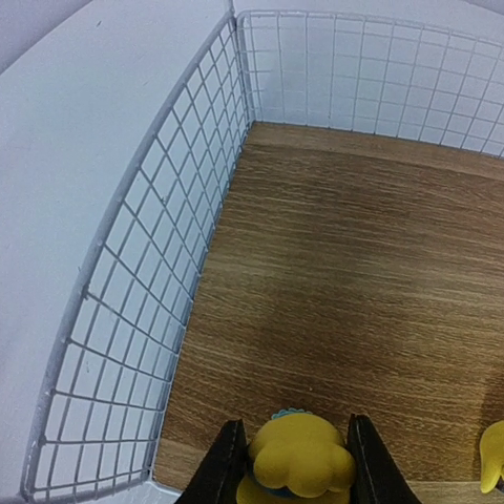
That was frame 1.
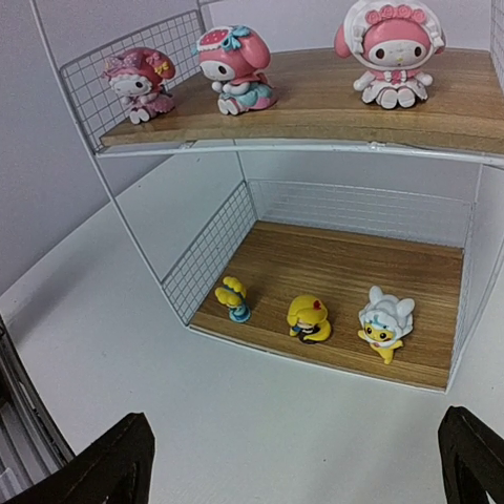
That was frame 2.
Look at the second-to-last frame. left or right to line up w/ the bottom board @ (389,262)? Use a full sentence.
To bring the tool in line with the bottom board @ (389,262), nudge it right.
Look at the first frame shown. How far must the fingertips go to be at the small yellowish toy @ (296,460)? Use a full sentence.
The small yellowish toy @ (296,460) is located 0.021 m from the end effector's fingertips.
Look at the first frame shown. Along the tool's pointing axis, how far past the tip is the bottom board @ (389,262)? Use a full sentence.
The fingertips would draw even with the bottom board @ (389,262) after a forward move of 0.077 m.
